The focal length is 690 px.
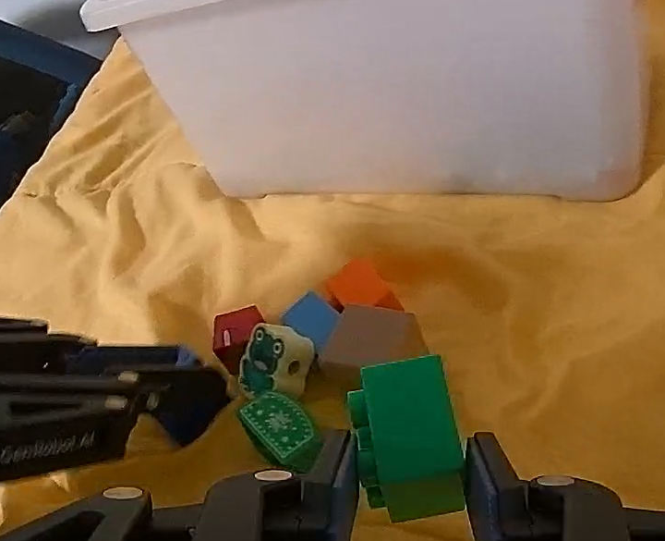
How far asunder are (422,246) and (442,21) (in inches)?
4.09

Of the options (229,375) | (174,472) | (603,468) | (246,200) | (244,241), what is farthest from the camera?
(246,200)

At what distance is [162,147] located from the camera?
47.9 centimetres

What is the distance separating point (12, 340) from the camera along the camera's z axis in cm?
26.1

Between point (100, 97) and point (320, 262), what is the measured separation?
0.315 meters

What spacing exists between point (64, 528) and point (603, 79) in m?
0.251

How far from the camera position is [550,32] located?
0.246m

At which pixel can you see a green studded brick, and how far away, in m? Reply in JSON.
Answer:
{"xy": [409, 438], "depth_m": 0.132}

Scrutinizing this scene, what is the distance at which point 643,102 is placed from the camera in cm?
27.6

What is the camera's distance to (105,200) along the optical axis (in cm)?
45.5

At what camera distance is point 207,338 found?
32.7 cm

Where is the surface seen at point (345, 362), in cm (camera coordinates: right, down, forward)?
(0.5, 3.4, 25.7)

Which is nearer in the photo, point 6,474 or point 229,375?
point 6,474

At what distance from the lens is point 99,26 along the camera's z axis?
1.044ft

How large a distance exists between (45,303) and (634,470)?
0.336m

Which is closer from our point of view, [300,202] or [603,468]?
[603,468]

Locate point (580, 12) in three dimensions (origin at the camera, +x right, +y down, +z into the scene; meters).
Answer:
(0.090, -0.097, 0.233)

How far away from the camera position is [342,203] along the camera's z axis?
1.174 ft
